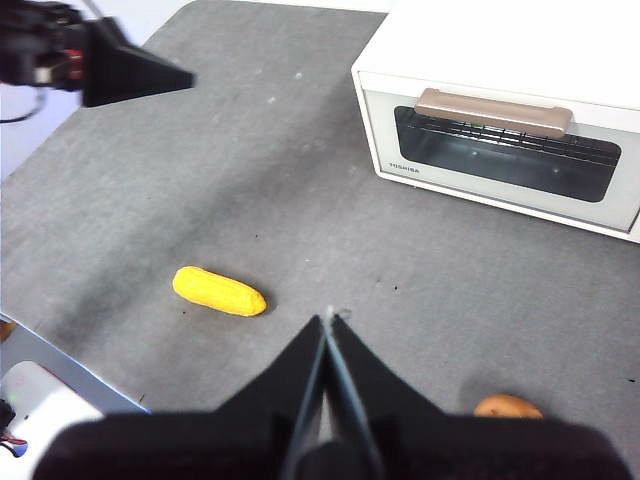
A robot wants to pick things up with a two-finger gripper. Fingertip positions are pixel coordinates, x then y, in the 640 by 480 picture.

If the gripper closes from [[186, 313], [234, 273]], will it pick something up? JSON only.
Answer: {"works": true}

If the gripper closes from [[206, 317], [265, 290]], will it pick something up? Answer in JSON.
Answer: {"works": true}

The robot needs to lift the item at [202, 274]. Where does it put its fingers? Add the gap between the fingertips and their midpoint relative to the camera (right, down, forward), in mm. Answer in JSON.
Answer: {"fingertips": [[211, 318], [235, 278]], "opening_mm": 60, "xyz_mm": [-134, 76, 579]}

